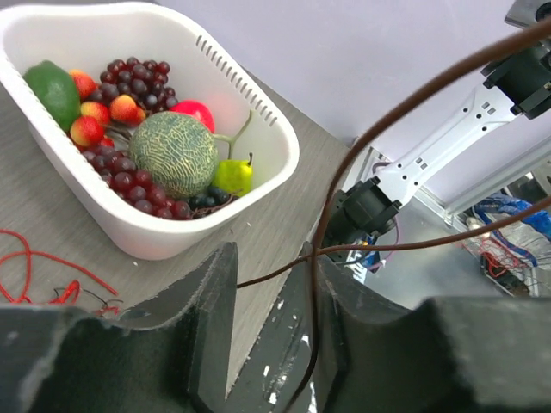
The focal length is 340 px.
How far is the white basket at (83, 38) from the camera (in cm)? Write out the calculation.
Actual span ≈ 28.8 cm
Edges: (53, 165), (215, 40)
Span in pixels = √((215 - 53)² + (165 - 40)²) = 205 px
Depth = focal length × actual span / span in pixels = 340 × 28.8 / 205 = 47.8 cm
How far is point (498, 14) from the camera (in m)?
0.571
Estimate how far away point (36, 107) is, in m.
0.325
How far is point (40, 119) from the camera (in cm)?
32.1
